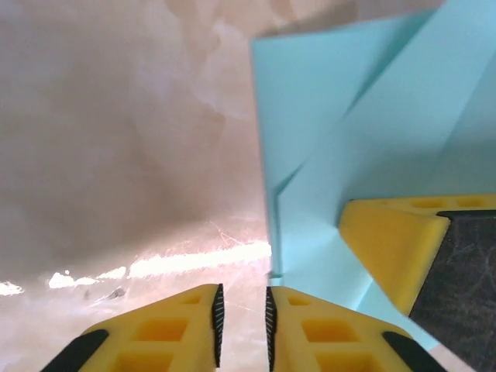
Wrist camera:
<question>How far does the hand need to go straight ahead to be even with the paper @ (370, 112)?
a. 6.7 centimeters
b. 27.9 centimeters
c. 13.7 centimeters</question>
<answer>a. 6.7 centimeters</answer>
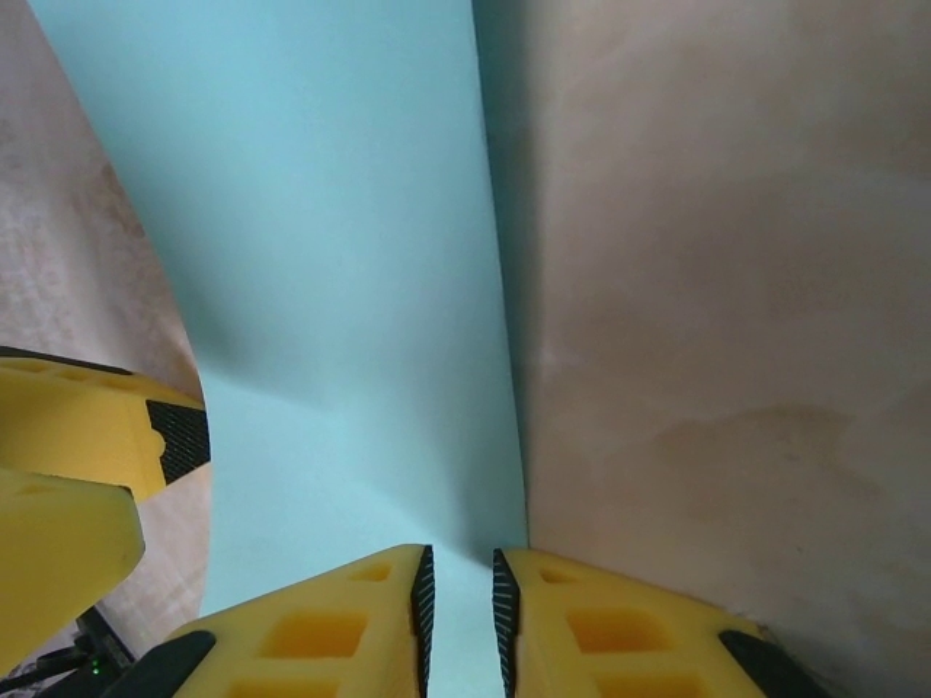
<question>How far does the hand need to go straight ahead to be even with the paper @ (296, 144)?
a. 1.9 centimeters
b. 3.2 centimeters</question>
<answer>b. 3.2 centimeters</answer>
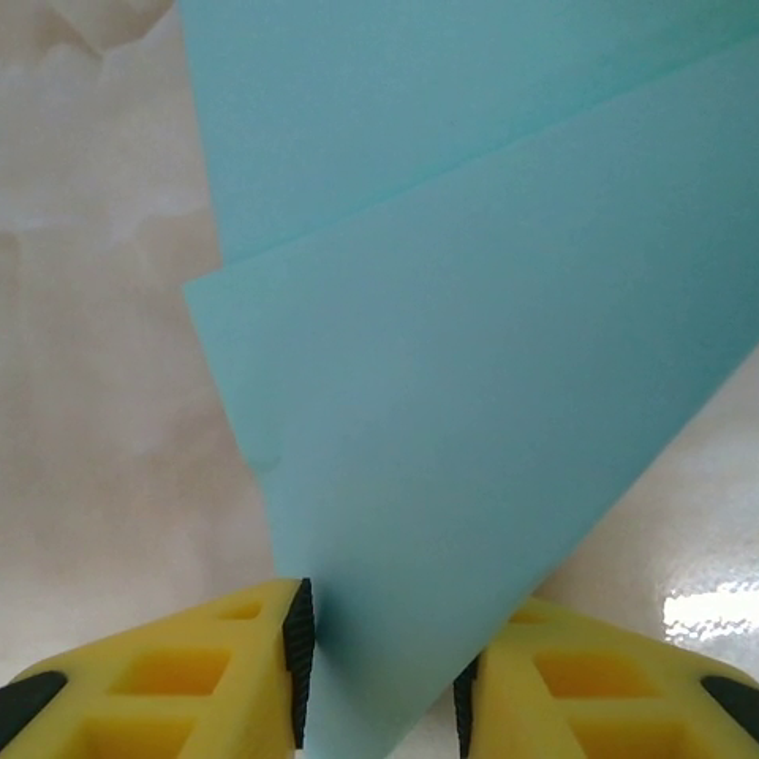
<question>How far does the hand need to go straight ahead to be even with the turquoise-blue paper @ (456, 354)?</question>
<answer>1.3 centimeters</answer>
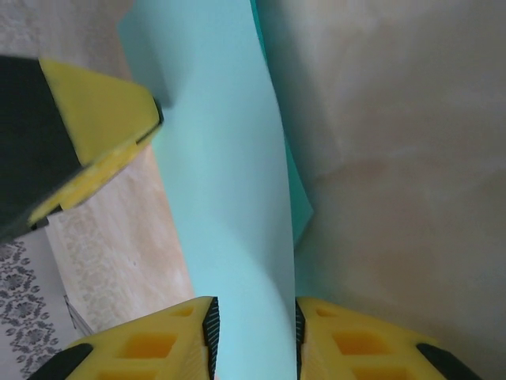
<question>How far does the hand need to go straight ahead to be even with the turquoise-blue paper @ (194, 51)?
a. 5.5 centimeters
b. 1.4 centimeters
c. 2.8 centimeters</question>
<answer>a. 5.5 centimeters</answer>
